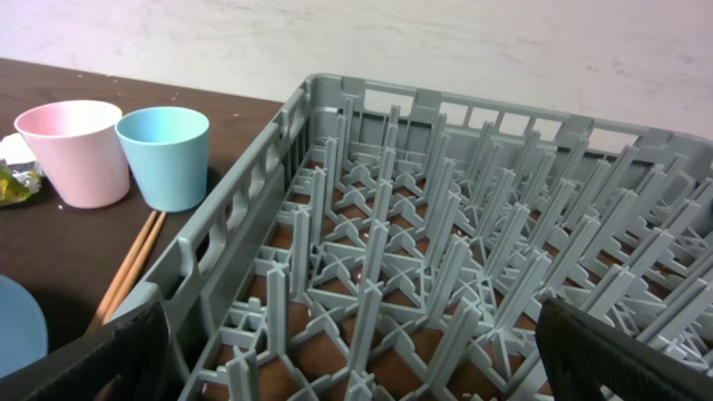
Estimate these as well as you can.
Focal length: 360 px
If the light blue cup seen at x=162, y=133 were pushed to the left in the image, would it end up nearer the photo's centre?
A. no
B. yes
A
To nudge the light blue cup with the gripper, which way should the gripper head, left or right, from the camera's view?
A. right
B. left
B
